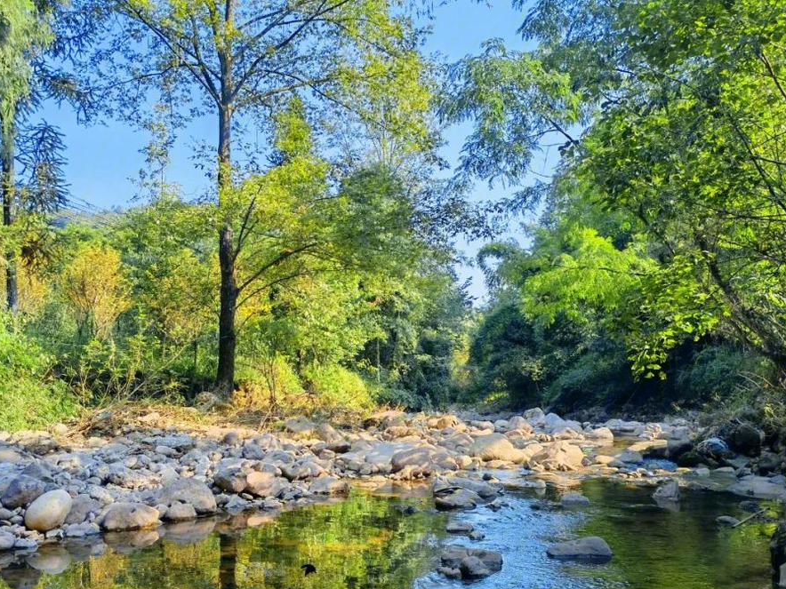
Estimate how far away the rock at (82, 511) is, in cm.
609.0
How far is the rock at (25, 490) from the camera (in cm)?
591.4
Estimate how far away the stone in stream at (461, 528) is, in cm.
611.7
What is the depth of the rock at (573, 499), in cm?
735.9
